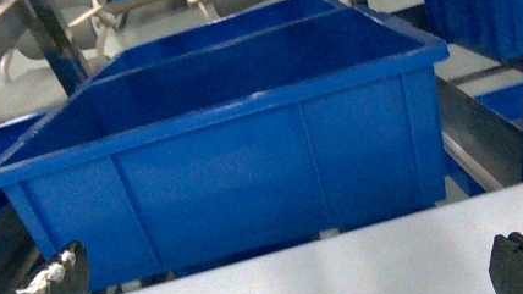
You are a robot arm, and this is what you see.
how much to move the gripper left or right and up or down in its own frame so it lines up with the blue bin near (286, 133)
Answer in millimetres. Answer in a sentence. Move 25mm right and 160mm down.
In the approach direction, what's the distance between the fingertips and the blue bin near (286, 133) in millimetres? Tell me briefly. Close to 334mm.
